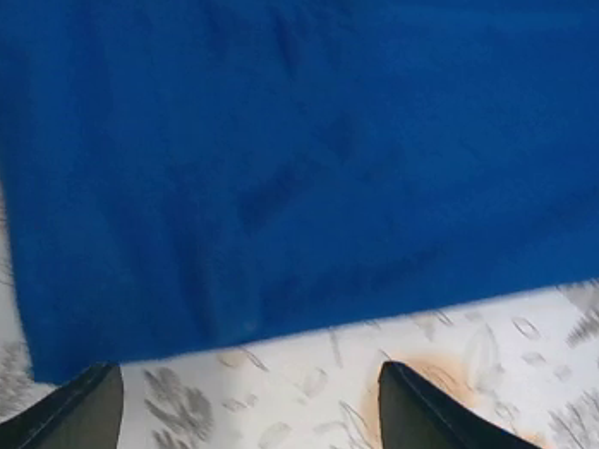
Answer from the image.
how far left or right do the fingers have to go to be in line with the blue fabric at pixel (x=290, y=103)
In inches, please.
right by 0.5

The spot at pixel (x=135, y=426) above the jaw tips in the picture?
no

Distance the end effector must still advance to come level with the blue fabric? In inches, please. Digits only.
4.8

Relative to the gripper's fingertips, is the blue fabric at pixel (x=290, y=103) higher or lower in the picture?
higher

